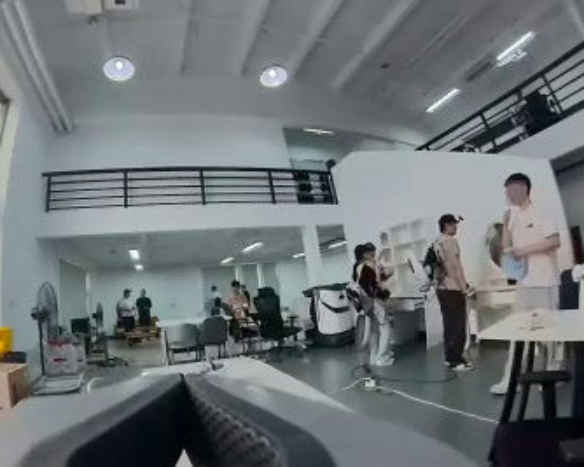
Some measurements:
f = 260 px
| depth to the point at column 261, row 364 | 1.27 m |
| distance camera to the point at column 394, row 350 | 3.63 m |
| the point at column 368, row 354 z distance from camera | 3.60 m |
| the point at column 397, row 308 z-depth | 3.64 m |
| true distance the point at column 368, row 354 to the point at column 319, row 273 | 1.91 m |
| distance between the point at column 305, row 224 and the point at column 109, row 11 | 5.19 m |
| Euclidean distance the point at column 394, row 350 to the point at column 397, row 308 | 0.59 m |
